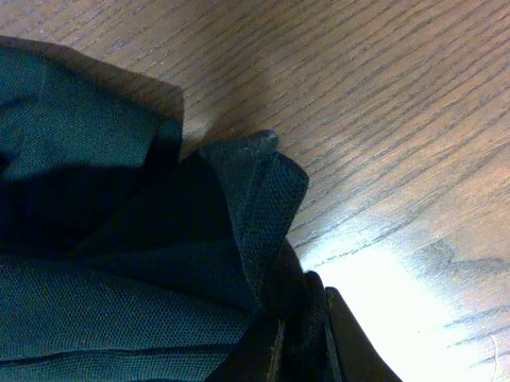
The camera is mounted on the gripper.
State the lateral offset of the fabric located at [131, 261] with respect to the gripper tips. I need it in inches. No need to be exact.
3 left
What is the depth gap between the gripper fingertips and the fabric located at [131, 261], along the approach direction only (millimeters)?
46
